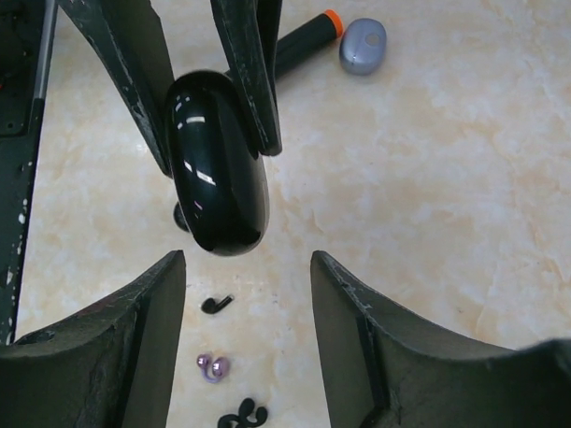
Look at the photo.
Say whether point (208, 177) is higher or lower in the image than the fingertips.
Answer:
higher
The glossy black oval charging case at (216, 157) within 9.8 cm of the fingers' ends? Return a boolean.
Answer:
true
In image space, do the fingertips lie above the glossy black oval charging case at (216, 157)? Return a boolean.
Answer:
false
